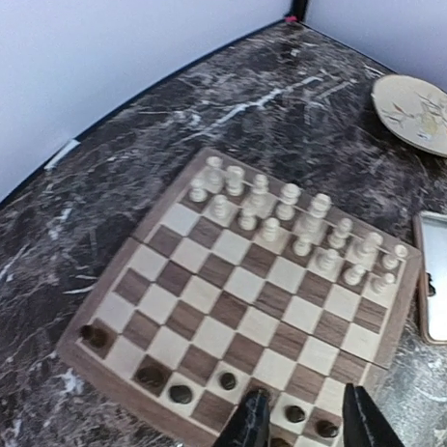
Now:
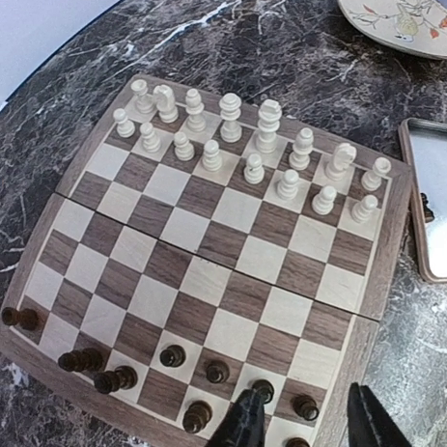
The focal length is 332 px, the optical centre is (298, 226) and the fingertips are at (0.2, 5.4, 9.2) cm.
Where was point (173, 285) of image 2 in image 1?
[231, 327]
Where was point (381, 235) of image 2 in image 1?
[394, 304]
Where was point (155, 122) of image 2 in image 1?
[223, 193]
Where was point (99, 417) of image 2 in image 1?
[153, 425]
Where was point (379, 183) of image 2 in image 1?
[396, 264]
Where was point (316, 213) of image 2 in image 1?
[346, 283]
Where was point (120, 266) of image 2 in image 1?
[187, 307]
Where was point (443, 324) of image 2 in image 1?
[436, 378]
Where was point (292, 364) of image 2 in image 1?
[319, 396]
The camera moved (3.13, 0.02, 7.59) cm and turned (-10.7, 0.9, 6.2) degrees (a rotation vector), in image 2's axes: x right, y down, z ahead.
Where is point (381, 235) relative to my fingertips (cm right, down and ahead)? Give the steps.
In image 1: (394, 304)
Lens distortion: too large to triangulate
Depth: about 25.9 cm
Right of the camera = (x - centre x) * depth / focal length = (381 - 298) * 25.9 / 332 = 6.5 cm
Down from the camera = (y - centre y) * depth / focal length = (235 - 226) * 25.9 / 332 = 0.7 cm
Offset = (right, down, depth) - fingertips = (6.5, 0.7, 25.9) - (0.2, 5.4, 9.2) = (6.3, -4.7, 16.7) cm
Between the fingers? no
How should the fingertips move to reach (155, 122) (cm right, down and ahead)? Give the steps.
In image 1: (223, 193)
Lens distortion: too large to triangulate
Depth: about 26.5 cm
Right of the camera: about -12.6 cm
Down from the camera: about -9.2 cm
Offset = (right, down, depth) - fingertips = (-12.6, -9.2, 26.5) - (0.2, 5.4, 9.2) = (-12.8, -14.6, 17.3) cm
Between the fingers? no
